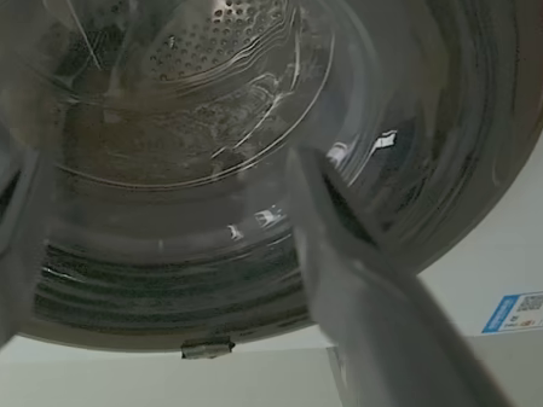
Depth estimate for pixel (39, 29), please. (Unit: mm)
370 millimeters
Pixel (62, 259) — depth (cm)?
49.9 centimeters
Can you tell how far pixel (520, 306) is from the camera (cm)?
67.3 centimeters
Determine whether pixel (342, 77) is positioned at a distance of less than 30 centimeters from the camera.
no
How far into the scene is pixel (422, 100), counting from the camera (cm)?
41.4 centimeters
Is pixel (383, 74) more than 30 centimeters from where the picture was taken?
yes
